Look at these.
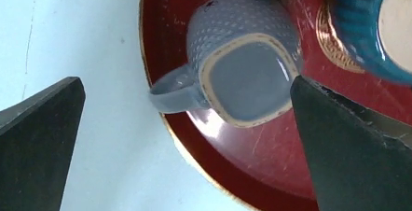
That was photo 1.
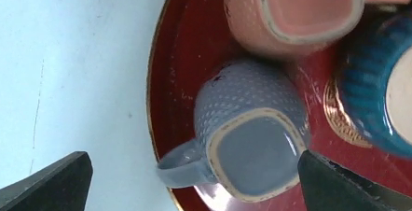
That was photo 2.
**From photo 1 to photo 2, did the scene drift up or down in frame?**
down

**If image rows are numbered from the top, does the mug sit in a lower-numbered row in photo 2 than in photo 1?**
no

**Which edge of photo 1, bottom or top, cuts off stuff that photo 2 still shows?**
top

